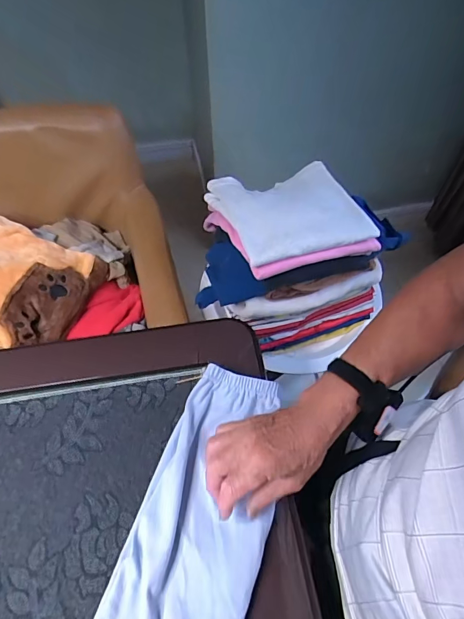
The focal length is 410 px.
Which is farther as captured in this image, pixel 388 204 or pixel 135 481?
pixel 388 204

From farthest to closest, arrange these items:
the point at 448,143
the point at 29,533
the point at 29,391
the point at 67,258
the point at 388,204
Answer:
the point at 388,204
the point at 448,143
the point at 67,258
the point at 29,391
the point at 29,533

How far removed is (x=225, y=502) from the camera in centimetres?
43.3

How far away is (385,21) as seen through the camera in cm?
90.4

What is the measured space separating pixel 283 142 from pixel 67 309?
2.455ft

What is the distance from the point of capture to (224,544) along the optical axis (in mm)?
464

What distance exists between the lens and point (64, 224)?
1012 mm

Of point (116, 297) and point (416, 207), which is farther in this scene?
point (416, 207)

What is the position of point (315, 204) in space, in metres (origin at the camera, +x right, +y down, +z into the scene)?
(0.150, -0.188, 0.734)

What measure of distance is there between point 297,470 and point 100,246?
2.569 ft

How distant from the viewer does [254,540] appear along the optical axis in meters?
0.47

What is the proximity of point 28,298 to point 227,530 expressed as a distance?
25.53 inches

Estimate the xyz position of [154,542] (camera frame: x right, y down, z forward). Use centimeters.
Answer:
(-8.9, 26.8, 47.0)

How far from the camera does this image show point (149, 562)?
0.46 m

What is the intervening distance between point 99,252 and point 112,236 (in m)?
0.08

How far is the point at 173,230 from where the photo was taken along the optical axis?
1485 millimetres

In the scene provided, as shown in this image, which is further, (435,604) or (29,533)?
(29,533)

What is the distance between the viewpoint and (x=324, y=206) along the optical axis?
73.8cm

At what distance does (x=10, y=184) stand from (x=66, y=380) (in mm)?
653

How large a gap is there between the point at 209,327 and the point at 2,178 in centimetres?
71.2

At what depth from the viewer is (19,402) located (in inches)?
22.87

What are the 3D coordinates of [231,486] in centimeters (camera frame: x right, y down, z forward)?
(0.0, 18.5, 43.0)

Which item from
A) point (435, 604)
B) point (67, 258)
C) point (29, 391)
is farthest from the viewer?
point (67, 258)
